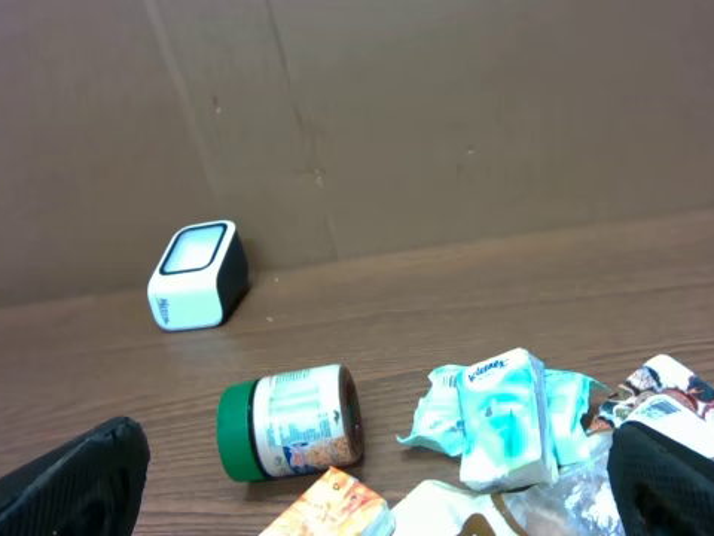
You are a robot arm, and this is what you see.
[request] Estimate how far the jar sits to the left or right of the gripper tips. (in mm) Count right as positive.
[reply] -59
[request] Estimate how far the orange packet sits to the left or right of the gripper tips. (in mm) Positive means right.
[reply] -23
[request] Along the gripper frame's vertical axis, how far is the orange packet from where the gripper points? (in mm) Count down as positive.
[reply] 166
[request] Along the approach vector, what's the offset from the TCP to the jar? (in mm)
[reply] 163
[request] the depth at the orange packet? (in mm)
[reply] 272
